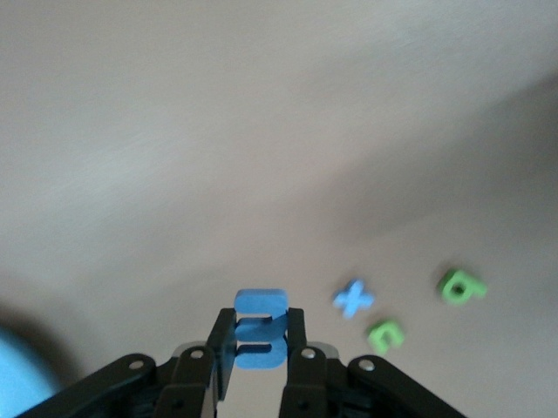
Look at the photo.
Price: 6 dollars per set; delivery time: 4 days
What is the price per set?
6 dollars
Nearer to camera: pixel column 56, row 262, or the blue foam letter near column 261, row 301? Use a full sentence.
In the comparison between pixel column 56, row 262 and the blue foam letter near column 261, row 301, the closer to the camera is the blue foam letter near column 261, row 301.
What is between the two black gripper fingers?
A blue letter-like piece with three bars is between the gripper fingers.
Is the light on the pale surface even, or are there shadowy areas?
The light is uneven, with soft shadowy areas across the surface.
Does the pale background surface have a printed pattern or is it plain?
Plain, no printed pattern
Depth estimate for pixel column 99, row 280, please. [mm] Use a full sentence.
Pixel column 99, row 280 appears at a camera distance of 270 millimeters.
